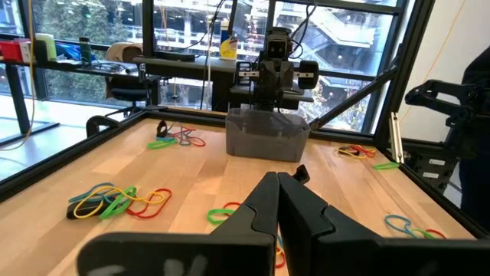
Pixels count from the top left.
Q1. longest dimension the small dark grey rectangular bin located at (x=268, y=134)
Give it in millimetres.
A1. 181

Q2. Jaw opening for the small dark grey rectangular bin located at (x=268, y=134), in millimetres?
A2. 109

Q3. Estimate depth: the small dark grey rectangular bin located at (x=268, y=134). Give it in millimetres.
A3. 552

